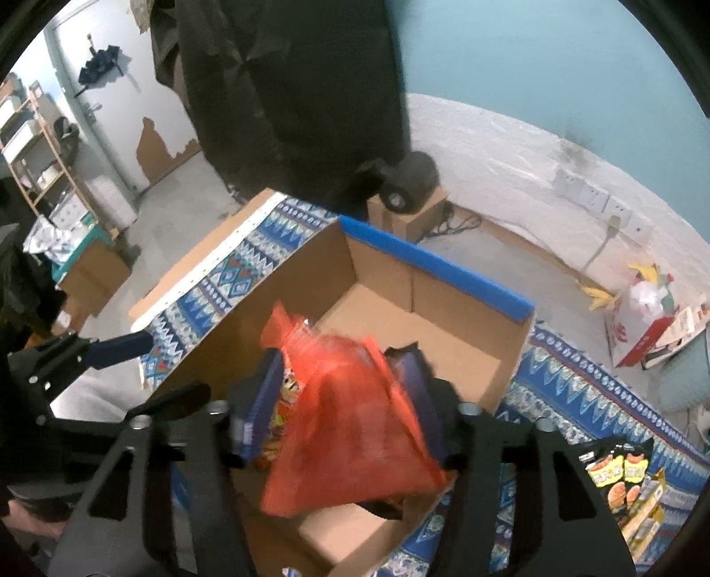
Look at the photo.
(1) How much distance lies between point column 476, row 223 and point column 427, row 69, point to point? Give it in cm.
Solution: The distance is about 54.3 centimetres.
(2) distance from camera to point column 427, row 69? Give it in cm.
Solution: It's about 58.1 centimetres away.
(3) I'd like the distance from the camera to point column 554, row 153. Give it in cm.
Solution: Its depth is about 49.5 centimetres.
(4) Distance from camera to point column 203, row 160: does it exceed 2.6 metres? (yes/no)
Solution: No
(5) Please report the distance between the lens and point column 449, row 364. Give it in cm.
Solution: Its depth is about 27.9 centimetres.
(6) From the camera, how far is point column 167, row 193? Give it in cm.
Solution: 160.9 centimetres, roughly.
